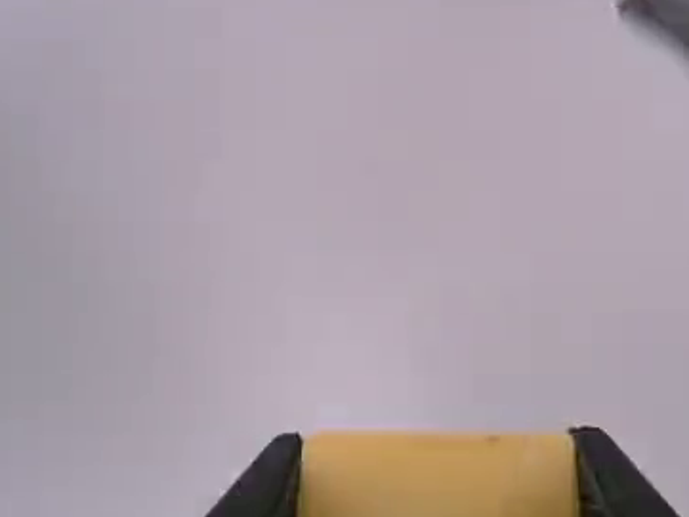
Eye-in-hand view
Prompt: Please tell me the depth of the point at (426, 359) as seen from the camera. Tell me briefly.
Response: The range from the camera to the point at (426, 359) is 32.8 cm.

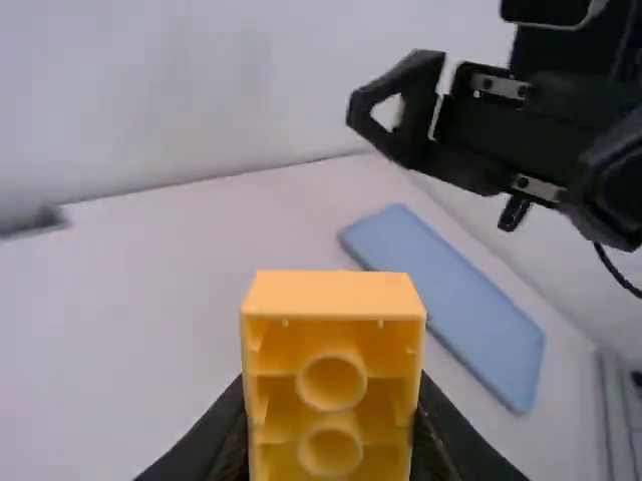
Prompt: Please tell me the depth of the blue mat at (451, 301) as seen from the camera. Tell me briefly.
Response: The range from the camera to the blue mat at (451, 301) is 66.1 cm.

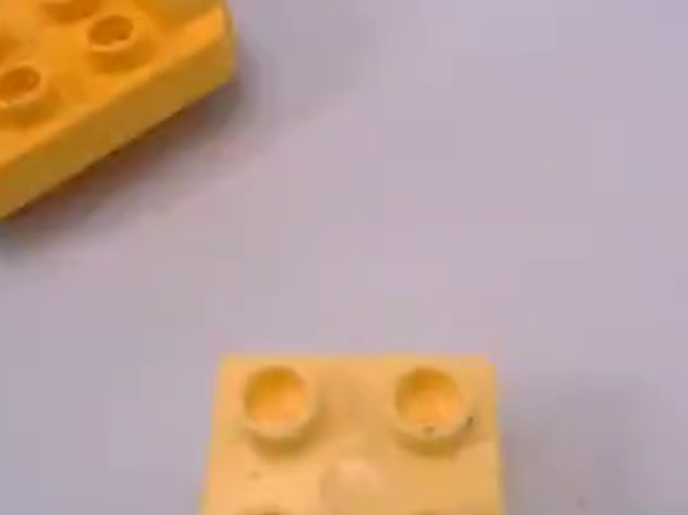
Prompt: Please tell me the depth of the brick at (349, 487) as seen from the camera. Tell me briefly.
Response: The range from the camera to the brick at (349, 487) is 8.9 cm.

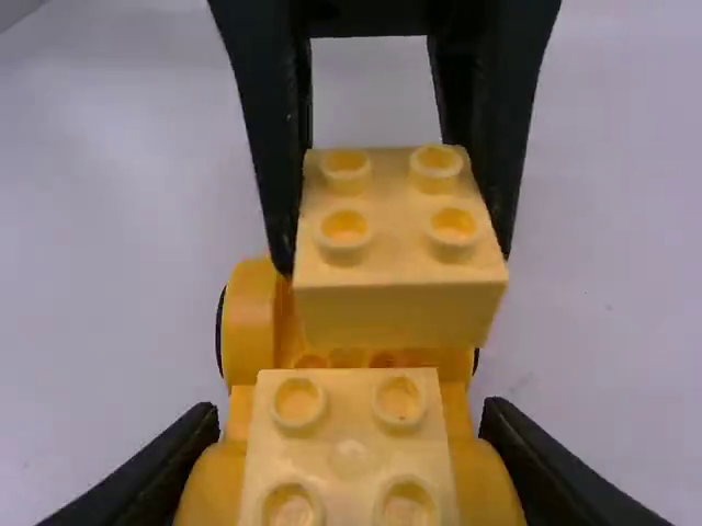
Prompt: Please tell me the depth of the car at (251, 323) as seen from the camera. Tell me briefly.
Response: The range from the camera to the car at (251, 323) is 9.1 cm.

